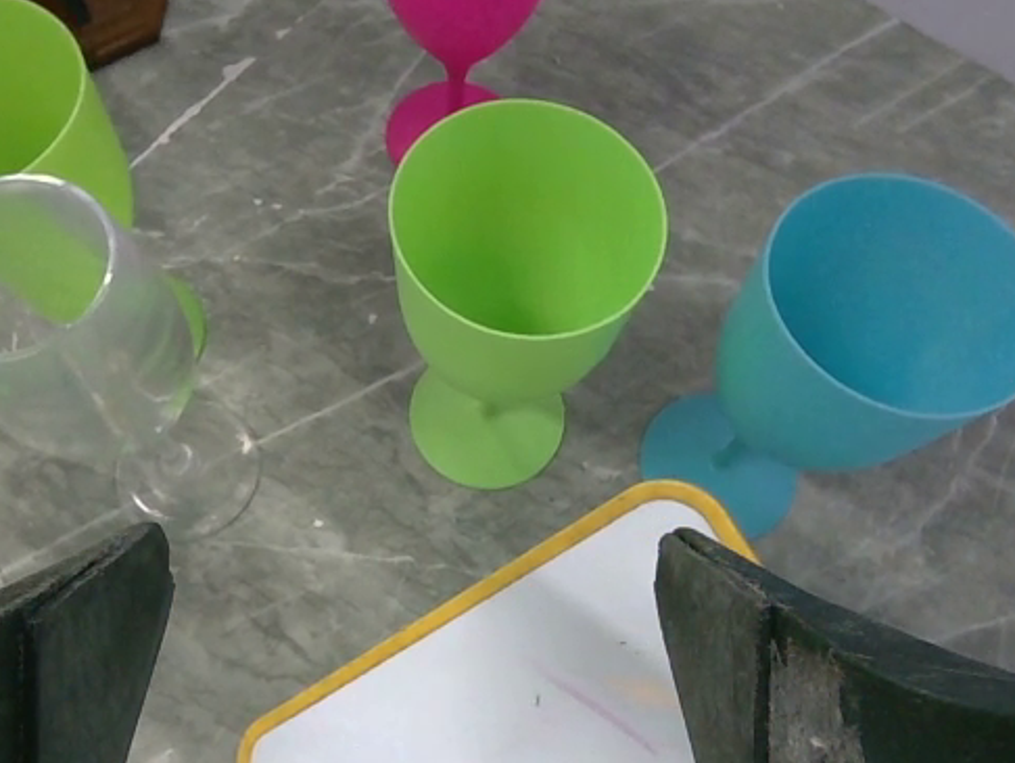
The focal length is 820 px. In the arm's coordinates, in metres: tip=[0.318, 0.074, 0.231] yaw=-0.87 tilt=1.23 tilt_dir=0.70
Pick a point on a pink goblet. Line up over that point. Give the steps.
Pink goblet: at (462, 1)
Spot straight below the gripper: (428, 630)
Error right in the image ≈ 0.011 m
Error up in the image ≈ 0.241 m
Image right, in the arm's axes = (cos(yaw), sin(yaw)) = (cos(-0.87), sin(-0.87)) = (0.645, -0.764)
Image up, in the arm's axes = (-sin(yaw), cos(yaw)) = (0.764, 0.645)
Move = error right · image right + error up · image up = 0.011 · (0.645, -0.764) + 0.241 · (0.764, 0.645) = (0.191, 0.147) m
Goal = tip + move = (0.318, 0.074) + (0.191, 0.147) = (0.509, 0.221) m
Distance to move = √(0.191² + 0.147²) = 0.241 m
Already lined up (within 0.02 m)? 0.241 ≥ 0.02, so no
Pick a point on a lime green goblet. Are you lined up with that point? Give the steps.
Lime green goblet: at (527, 210)
Spot straight below the gripper: (428, 630)
Error right in the image ≈ 0.033 m
Error up in the image ≈ 0.142 m
Image right, in the arm's axes = (cos(yaw), sin(yaw)) = (cos(-0.87), sin(-0.87)) = (0.645, -0.764)
Image up, in the arm's axes = (-sin(yaw), cos(yaw)) = (0.764, 0.645)
Move = error right · image right + error up · image up = 0.033 · (0.645, -0.764) + 0.142 · (0.764, 0.645) = (0.130, 0.066) m
Goal = tip + move = (0.318, 0.074) + (0.130, 0.066) = (0.448, 0.140) m
Distance to move = √(0.130² + 0.066²) = 0.146 m
Lined up (within 0.02 m)? 0.146 ≥ 0.02, so no
